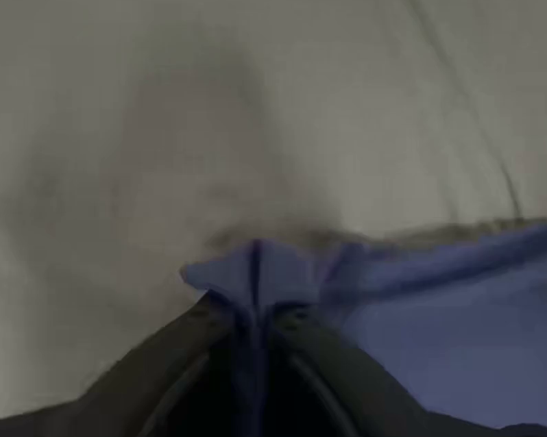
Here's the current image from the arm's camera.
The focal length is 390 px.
- Identify whichever of the spot at (491, 55) and the spot at (248, 114) lies farther from the camera.
= spot at (491, 55)
- If you measured straight from the spot at (248, 114) to the spot at (380, 72) with a ruler, what would you get? Report lengths in mm.
= 61
- depth from camera for the spot at (237, 11)
Report lengths in mm.
= 148
- Camera distance of the spot at (92, 68)? Report lengths in mm.
= 132
- Please verify whether the lens is less than 110 millimetres from the spot at (101, 40). Return a boolean.
= False
